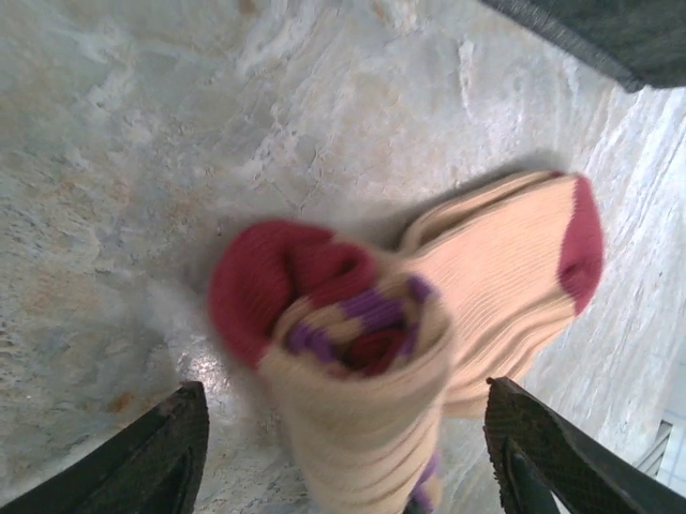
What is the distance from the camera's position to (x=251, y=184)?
10.3 centimetres

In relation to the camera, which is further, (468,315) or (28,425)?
(468,315)

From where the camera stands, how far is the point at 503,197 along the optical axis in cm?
16.0

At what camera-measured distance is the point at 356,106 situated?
0.116 metres

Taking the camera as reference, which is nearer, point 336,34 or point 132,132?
point 132,132

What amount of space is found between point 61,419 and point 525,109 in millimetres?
182

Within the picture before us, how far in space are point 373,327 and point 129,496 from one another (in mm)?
64

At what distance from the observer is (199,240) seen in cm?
9.8

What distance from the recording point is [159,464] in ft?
0.234

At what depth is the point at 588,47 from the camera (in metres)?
0.178

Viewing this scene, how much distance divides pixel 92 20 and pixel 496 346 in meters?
0.162

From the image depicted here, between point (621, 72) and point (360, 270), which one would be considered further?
point (621, 72)

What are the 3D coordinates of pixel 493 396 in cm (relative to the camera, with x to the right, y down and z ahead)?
(3.3, 3.0, 9.1)

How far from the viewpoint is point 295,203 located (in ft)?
0.367

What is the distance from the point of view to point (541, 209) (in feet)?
0.556

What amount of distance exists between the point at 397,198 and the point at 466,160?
37 millimetres

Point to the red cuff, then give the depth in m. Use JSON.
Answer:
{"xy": [279, 278], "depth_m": 0.105}

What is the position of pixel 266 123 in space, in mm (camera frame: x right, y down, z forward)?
(-18, -33, 101)
